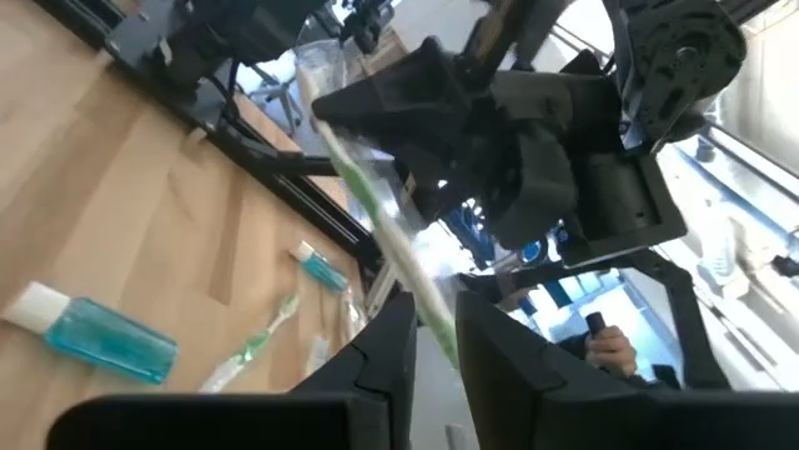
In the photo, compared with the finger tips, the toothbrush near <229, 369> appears lower.
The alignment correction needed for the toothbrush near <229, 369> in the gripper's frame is 0.147 meters left and 0.156 meters down.
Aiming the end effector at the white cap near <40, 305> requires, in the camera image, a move down.
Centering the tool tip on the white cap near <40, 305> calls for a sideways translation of 0.203 meters left.
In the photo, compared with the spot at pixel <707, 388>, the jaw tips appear higher.
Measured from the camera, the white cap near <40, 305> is 0.214 meters away.
